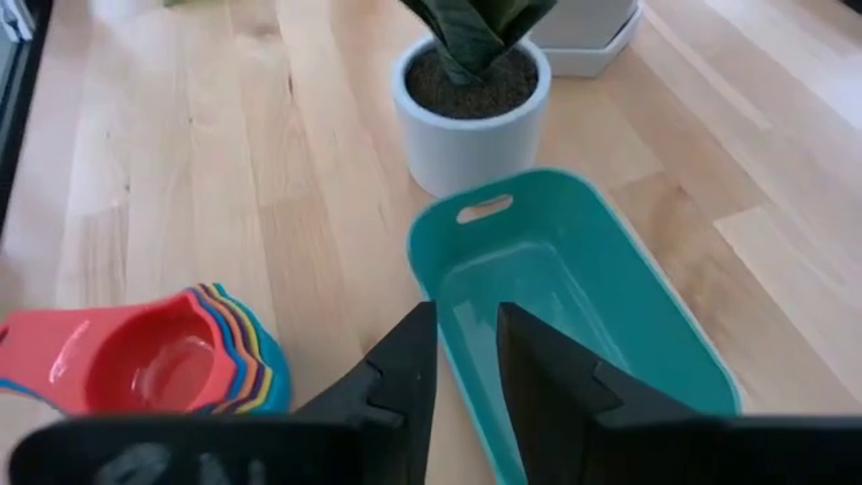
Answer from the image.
* **Euclidean distance to the teal basket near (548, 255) from fingertips:** 173 mm
* **Euclidean distance to the small round white pot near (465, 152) from fingertips:** 160 mm
